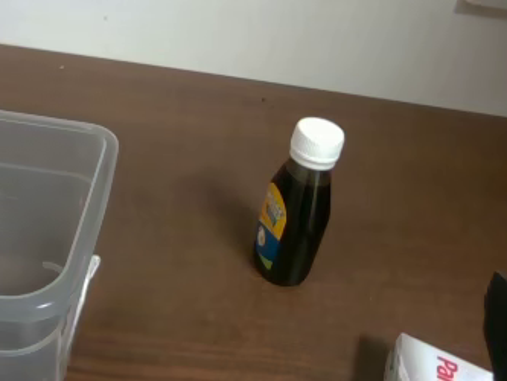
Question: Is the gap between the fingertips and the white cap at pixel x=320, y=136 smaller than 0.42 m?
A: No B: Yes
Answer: B: Yes

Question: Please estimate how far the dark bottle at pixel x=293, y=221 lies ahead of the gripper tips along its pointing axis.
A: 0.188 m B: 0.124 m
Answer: A: 0.188 m

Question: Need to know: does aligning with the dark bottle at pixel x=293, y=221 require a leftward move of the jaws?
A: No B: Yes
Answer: A: No

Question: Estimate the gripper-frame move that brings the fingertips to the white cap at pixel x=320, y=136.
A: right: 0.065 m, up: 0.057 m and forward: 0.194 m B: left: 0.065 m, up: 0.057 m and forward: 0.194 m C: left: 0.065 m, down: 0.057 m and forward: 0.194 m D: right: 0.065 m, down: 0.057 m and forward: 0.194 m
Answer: D: right: 0.065 m, down: 0.057 m and forward: 0.194 m

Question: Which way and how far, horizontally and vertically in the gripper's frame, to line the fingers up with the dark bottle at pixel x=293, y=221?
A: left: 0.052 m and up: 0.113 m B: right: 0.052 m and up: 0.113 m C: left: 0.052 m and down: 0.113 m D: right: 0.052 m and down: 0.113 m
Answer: D: right: 0.052 m and down: 0.113 m

